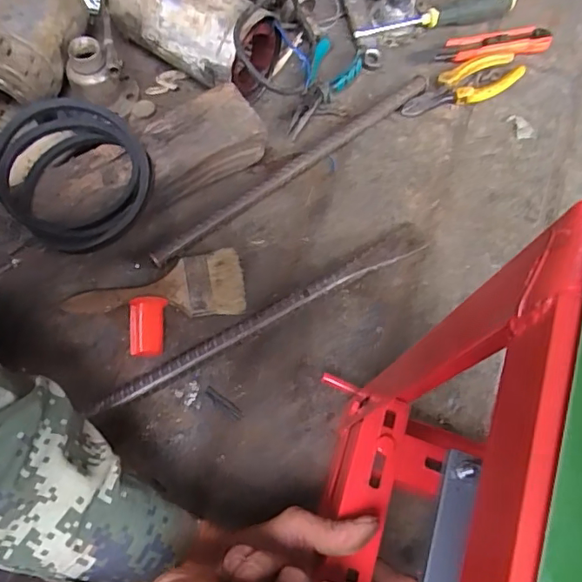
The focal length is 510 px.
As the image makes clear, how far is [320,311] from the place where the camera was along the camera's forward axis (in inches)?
21.69

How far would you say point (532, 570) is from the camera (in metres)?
0.126

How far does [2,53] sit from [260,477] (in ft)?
1.715

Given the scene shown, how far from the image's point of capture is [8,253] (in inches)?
19.17

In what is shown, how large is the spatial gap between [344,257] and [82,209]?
0.281m

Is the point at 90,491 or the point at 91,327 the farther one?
the point at 91,327

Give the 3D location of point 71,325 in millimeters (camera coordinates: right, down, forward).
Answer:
(-230, 37, 519)

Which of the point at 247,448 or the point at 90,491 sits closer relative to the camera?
the point at 90,491

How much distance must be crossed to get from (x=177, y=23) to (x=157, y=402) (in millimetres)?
417

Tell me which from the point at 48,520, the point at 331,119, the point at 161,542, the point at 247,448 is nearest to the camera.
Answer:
the point at 48,520

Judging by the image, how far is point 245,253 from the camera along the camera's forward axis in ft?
1.901

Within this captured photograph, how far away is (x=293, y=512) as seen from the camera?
36.4 centimetres

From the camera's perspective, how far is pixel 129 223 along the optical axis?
0.481m

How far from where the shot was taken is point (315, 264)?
58.0 centimetres

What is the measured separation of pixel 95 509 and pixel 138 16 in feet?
1.836

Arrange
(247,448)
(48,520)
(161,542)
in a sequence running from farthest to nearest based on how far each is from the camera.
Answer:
(247,448)
(161,542)
(48,520)

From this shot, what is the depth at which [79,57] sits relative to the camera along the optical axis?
0.599m

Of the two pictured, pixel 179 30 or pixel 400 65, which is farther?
pixel 400 65

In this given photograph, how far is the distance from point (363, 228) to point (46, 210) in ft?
1.107

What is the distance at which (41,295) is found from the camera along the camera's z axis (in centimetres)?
52.8

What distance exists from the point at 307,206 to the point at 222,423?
0.872 ft

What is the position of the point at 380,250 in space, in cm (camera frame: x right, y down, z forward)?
(9.5, -4.0, 57.7)

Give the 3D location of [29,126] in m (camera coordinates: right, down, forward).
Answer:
(-0.262, -0.162, 0.511)
